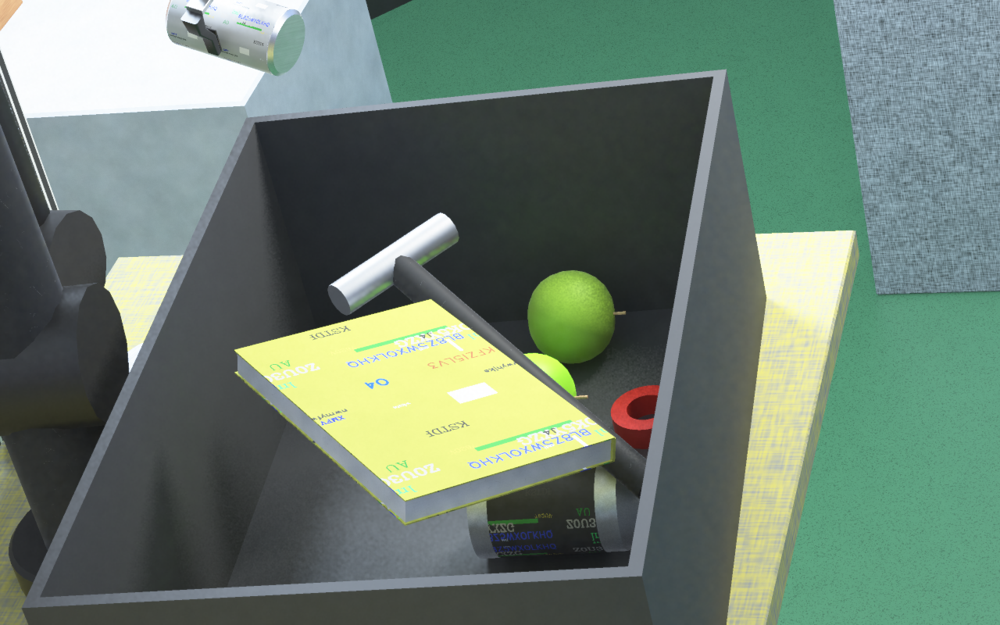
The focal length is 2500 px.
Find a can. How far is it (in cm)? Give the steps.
Location: (245, 33)
Endpoints: (168, 5), (302, 47)
Size in the image = √((302 - 168)² + (47 - 5)²) = 140 px
Real size ≈ 13.4 cm
Depth = focal length × real size / size in the image = 2500 × 13.4 / 140 = 239.3 cm
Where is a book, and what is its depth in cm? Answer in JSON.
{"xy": [423, 410], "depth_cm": 173.2}
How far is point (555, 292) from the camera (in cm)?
201.9
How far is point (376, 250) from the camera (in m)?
2.110
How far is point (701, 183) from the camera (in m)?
1.835
